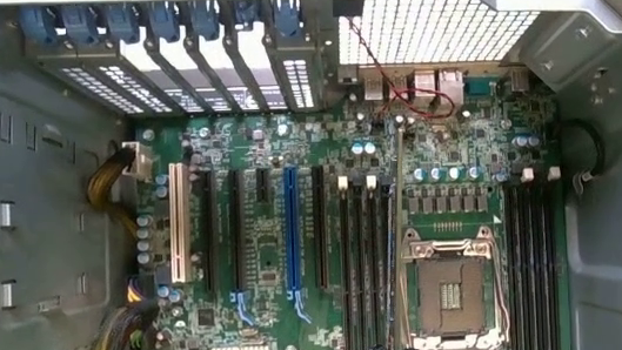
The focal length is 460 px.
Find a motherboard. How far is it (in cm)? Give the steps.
Position in the image: (308, 240)
Edges: (137, 255), (564, 246)
Apparent span = √((564 - 137)² + (255 - 246)²) = 427 px
Actual span ≈ 31.7 cm
Depth = focal length × actual span / apparent span = 460 × 31.7 / 427 = 34.1 cm
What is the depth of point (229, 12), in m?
0.23
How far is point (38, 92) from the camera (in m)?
0.25
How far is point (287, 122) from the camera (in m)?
0.35
